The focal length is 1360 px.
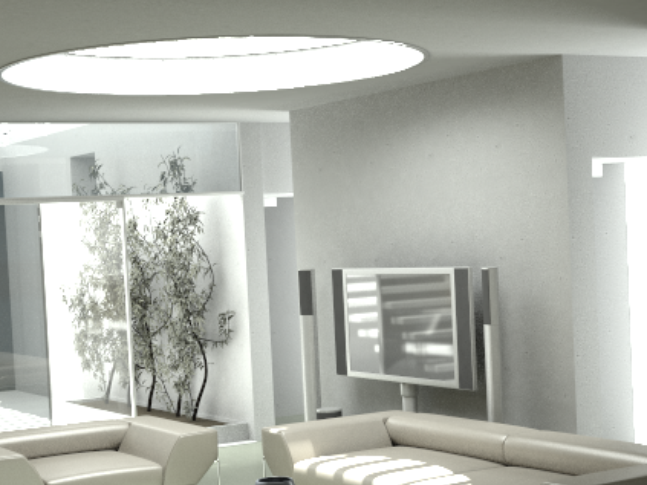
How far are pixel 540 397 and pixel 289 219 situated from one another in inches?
161

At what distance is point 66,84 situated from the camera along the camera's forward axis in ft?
28.0

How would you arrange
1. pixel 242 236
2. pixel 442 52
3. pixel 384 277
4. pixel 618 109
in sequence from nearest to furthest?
pixel 442 52 < pixel 618 109 < pixel 384 277 < pixel 242 236

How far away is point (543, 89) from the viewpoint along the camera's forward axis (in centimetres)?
818

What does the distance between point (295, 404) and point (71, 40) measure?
5946mm

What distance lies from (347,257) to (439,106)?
1553 millimetres

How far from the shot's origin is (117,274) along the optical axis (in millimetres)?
10747

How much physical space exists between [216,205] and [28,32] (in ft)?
18.6

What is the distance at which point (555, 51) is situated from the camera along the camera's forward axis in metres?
7.89

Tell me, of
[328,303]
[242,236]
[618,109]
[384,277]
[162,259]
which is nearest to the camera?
[618,109]

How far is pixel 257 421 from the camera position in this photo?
1144cm

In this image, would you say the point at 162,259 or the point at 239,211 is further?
the point at 162,259

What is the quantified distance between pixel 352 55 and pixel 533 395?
2.43 metres

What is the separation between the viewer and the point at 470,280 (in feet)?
27.9

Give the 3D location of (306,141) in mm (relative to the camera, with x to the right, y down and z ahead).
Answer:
(-132, -775, 10502)

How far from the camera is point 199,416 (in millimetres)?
12276

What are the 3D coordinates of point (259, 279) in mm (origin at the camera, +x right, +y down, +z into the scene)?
(-546, 313, 11483)

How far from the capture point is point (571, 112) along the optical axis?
807 cm

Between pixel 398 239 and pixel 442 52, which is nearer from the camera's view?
pixel 442 52

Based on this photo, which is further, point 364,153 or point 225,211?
point 225,211

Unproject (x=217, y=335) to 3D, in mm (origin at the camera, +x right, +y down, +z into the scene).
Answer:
(-932, 824, 11919)

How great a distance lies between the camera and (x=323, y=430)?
808 centimetres

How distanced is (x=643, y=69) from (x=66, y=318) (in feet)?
15.7
